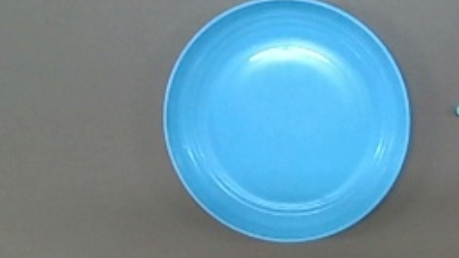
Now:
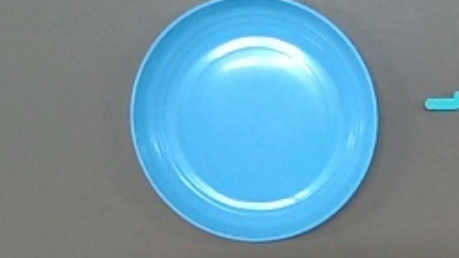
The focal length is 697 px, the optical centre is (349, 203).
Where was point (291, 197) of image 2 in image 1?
[321, 199]
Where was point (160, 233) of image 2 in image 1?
[190, 230]
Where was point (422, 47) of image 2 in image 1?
[456, 53]
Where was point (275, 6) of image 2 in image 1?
[310, 9]
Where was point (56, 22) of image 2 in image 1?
[89, 18]
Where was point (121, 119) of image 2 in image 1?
[153, 116]
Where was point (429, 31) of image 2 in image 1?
out of view
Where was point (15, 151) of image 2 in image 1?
[47, 145]
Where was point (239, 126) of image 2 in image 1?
[271, 127]
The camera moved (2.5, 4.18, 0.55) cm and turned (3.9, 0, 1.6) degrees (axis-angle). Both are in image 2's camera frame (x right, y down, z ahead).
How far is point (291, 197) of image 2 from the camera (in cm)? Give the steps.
Match in image 1: (321, 199)
Lens distortion: small
Without the rotation = (321, 199) rotated by (-3.9, 0, -1.6) degrees = (322, 247)
Parallax in y = 247 - 197 = 50 px
Pixels from centre = 247 - 203 = 44 px
Depth = (focal length × move down - pixels from centre × move ahead) / parallax = (697 × 4.18 - 44 × 0.55) / 50 = (2913.46 - 24.2) / 50 = 2889.26 / 50 = 57.8 cm
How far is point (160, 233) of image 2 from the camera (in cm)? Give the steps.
Match in image 1: (190, 230)
Lens distortion: small
Without the rotation = (190, 230) rotated by (-3.9, 0, -1.6) degrees = (191, 282)
Parallax in y = 282 - 233 = 49 px
Pixels from centre = 282 - 203 = 79 px
Depth = (focal length × move down - pixels from centre × move ahead) / parallax = (697 × 4.18 - 79 × 0.55) / 49 = (2913.46 - 43.45) / 49 = 2870.01 / 49 = 58.6 cm
